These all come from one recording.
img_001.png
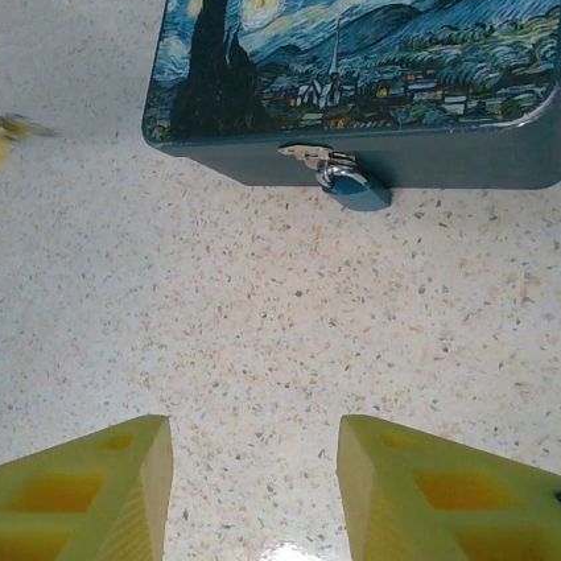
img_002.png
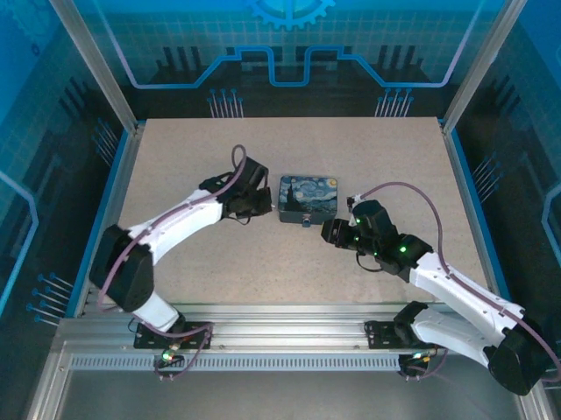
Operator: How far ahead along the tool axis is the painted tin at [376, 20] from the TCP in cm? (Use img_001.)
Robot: 13.0 centimeters
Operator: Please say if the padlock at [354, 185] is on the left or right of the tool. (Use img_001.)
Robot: Right
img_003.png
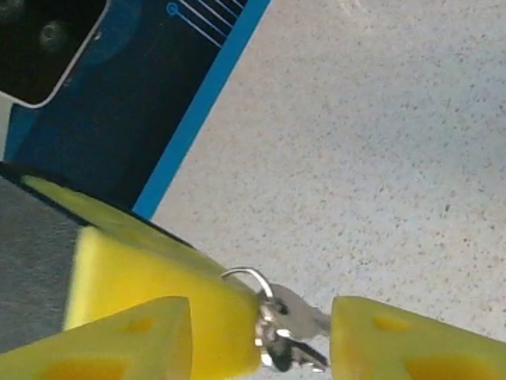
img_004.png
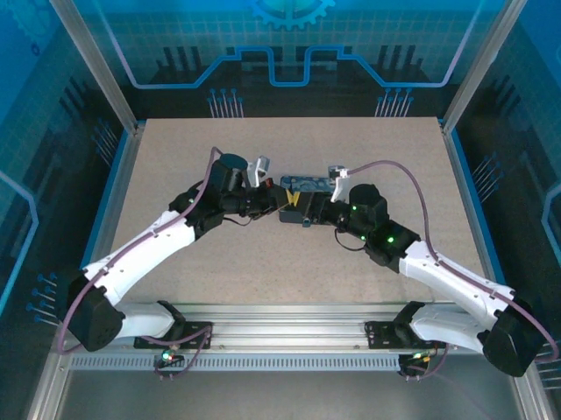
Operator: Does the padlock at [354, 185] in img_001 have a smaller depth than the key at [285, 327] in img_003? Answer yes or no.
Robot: No
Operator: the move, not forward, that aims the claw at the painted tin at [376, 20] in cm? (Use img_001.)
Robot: 4.4 centimeters right, then 6.4 centimeters up
